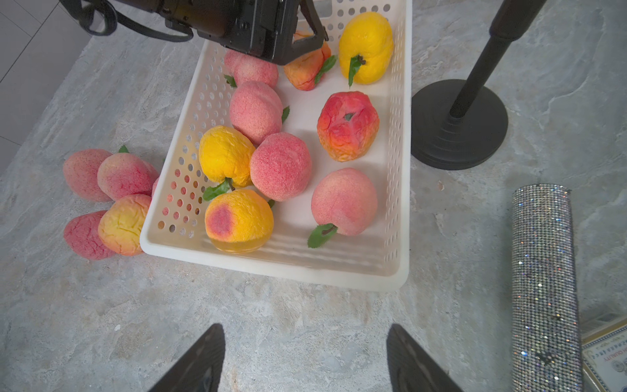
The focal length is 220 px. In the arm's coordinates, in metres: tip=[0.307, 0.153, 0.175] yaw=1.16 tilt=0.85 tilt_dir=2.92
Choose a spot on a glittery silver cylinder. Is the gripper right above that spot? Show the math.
Glittery silver cylinder: at (543, 288)
Where the gripper would land: (335, 312)
Gap right in the image ~ 0.176 m
Gap up in the image ~ 0.022 m
Image right, in the arm's axes = (cos(yaw), sin(yaw)) = (cos(1.16), sin(1.16)) = (0.399, 0.917)
Image up, in the arm's axes = (-sin(yaw), cos(yaw)) = (-0.917, 0.399)
Move = gap right * image right + gap up * image up = 0.176 * (0.399, 0.917) + 0.022 * (-0.917, 0.399) = (0.050, 0.170) m
Target = tip + move = (0.307, 0.153) + (0.050, 0.170) = (0.357, 0.323) m
Distance to move = sqrt(0.050**2 + 0.170**2) = 0.177 m
Lined up (within 0.02 m)? 0.177 >= 0.02, so no
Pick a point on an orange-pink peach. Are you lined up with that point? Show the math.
Orange-pink peach: at (305, 71)
Where the gripper would land: (335, 312)
Gap right in the image ~ -0.025 m
Gap up in the image ~ 0.283 m
Image right, in the arm's axes = (cos(yaw), sin(yaw)) = (cos(1.16), sin(1.16)) = (0.399, 0.917)
Image up, in the arm's axes = (-sin(yaw), cos(yaw)) = (-0.917, 0.399)
Move = gap right * image right + gap up * image up = -0.025 * (0.399, 0.917) + 0.283 * (-0.917, 0.399) = (-0.269, 0.090) m
Target = tip + move = (0.307, 0.153) + (-0.269, 0.090) = (0.038, 0.243) m
Distance to move = sqrt((-0.269)**2 + 0.090**2) = 0.284 m
Lined up (within 0.02 m)? 0.284 >= 0.02, so no
